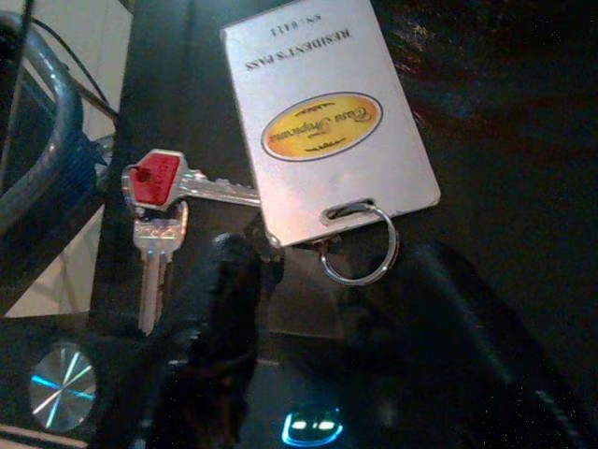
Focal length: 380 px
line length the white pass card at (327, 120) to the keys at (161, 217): 6.6 centimetres
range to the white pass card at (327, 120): 11.4 centimetres
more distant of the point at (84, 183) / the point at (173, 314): the point at (84, 183)
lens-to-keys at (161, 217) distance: 13.2 centimetres
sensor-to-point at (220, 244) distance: 10.2 centimetres
